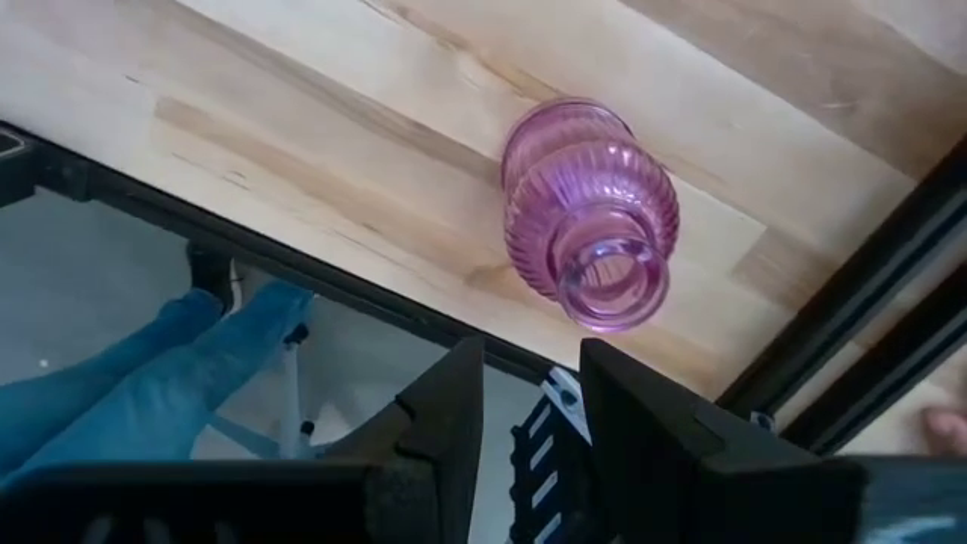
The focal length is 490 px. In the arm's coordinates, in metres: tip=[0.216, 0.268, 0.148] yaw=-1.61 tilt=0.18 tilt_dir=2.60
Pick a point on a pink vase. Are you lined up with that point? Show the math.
Pink vase: pixel (590, 194)
Where the gripper would land: (541, 249)
Offset right in the image: about 0.014 m
Offset up in the image: about 0.015 m
Image right, in the arm's axes = (cos(yaw), sin(yaw)) = (cos(-1.61), sin(-1.61)) = (-0.039, -0.999)
Image up, in the arm's axes = (-sin(yaw), cos(yaw)) = (0.999, -0.039)
Move = offset right * image right + offset up * image up = 0.014 * (-0.039, -0.999) + 0.015 * (0.999, -0.039) = (0.014, -0.015) m
New position = tip + move = (0.216, 0.268) + (0.014, -0.015) = (0.230, 0.253) m
Distance to move = sqrt(0.014^2 + (-0.015)^2) = 0.021 m
Lined up (within 0.02 m)? 0.021 >= 0.02, so no
